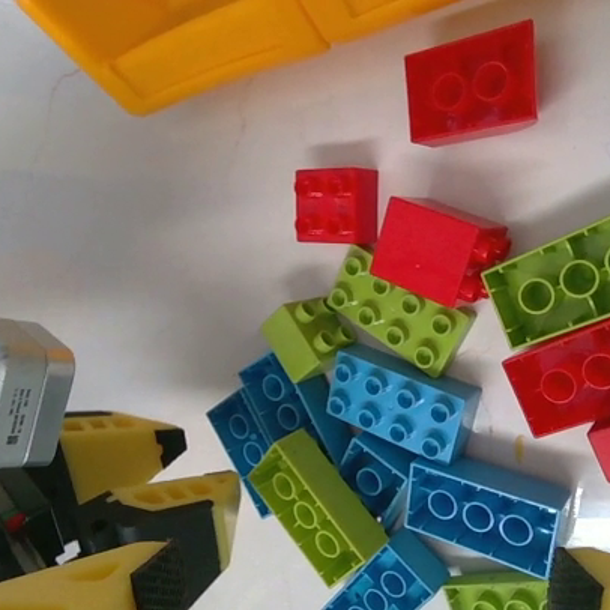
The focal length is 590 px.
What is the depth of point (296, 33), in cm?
22.6
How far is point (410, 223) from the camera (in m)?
0.222
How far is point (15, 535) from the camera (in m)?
0.205
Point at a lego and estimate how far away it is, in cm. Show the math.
Position in the image: (404, 403)
Opposite edges: (331, 377), (469, 429)
Size in the image = √((469 − 331)² + (429 − 377)²) = 147 px
Real size ≈ 6.4 cm
Distance = focal length × real size / size in the image = 590 × 6.4 / 147 = 25.7 cm
